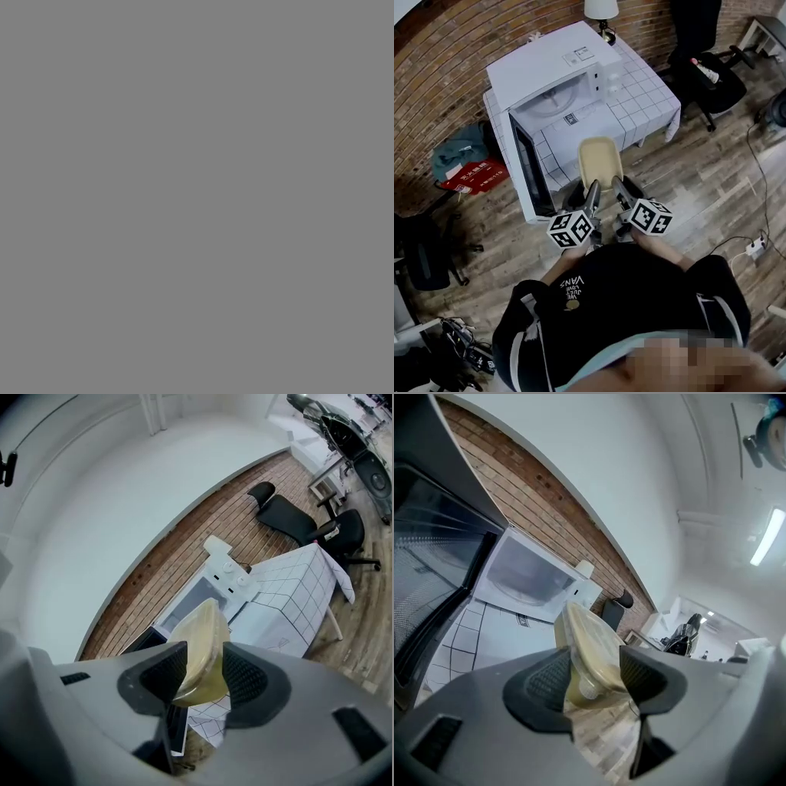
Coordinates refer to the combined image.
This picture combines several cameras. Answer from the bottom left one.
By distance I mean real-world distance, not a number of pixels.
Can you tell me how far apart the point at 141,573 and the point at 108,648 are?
82.6 cm

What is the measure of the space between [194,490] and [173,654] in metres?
1.10

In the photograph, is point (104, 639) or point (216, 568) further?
point (104, 639)

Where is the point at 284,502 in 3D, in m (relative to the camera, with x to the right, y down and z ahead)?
(0.840, -0.843, 0.768)

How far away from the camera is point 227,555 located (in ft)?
1.38

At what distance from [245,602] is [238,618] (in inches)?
3.14

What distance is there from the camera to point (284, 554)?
0.45 m

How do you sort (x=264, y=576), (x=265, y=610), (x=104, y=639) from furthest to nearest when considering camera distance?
(x=104, y=639) > (x=264, y=576) > (x=265, y=610)

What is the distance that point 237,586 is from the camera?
1.398 ft

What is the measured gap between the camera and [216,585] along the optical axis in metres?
0.46

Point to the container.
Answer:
(200, 650)

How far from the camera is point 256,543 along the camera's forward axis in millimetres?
901

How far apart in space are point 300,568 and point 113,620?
1.31 meters

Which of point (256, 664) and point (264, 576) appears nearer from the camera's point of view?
point (256, 664)

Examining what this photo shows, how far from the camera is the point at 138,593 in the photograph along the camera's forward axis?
3.003 feet

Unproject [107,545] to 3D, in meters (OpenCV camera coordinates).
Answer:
(-0.700, -0.347, 0.758)

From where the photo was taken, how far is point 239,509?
89.9cm

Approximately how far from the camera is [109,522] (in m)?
0.75
